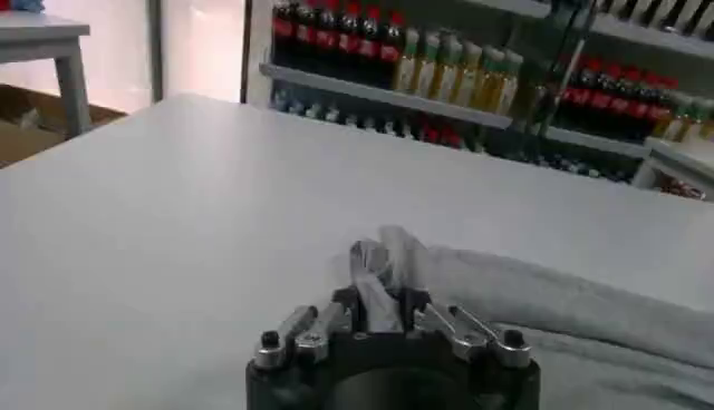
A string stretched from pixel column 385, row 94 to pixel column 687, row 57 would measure 130.5 centimetres.
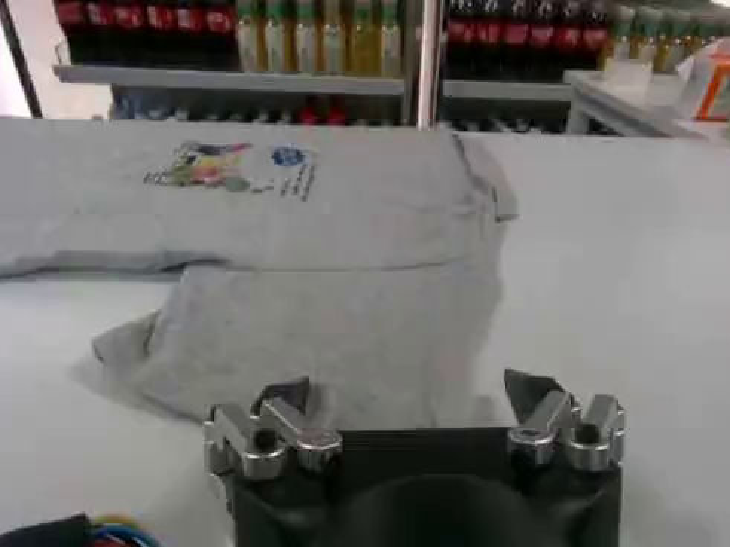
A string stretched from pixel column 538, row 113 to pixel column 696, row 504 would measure 150.3 centimetres.
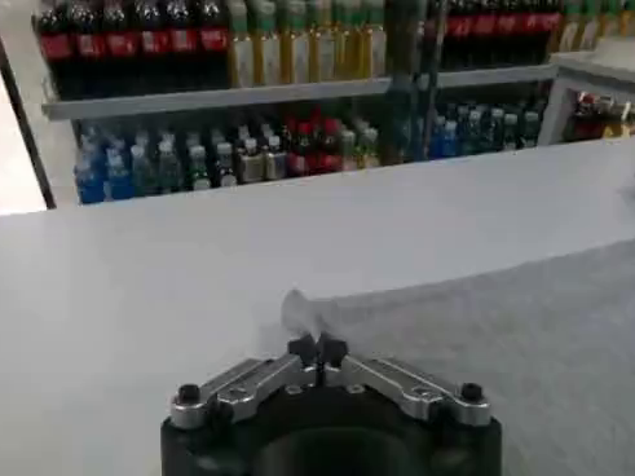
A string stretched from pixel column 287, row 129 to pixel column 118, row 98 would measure 46.1 centimetres.
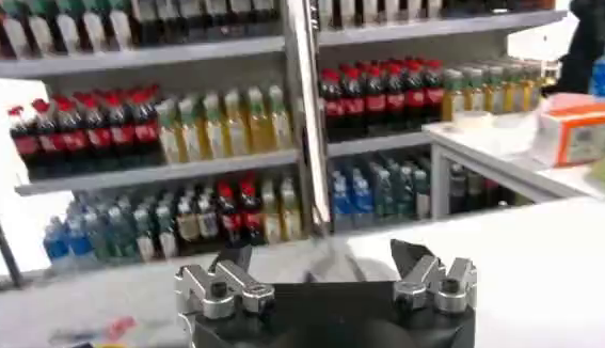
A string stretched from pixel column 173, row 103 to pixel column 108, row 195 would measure 48.2 centimetres.
